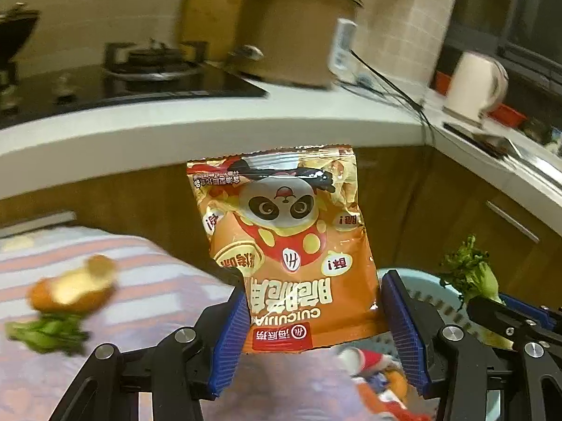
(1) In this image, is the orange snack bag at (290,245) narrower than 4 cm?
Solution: nope
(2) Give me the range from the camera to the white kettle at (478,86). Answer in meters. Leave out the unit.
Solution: 0.761
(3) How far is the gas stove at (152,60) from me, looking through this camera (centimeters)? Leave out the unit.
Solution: 41.0
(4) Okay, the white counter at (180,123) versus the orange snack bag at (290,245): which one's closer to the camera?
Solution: orange snack bag
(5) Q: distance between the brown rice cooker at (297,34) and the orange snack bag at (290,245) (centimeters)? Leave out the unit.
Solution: 49.7
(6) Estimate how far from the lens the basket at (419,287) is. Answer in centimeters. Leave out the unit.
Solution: 41.7
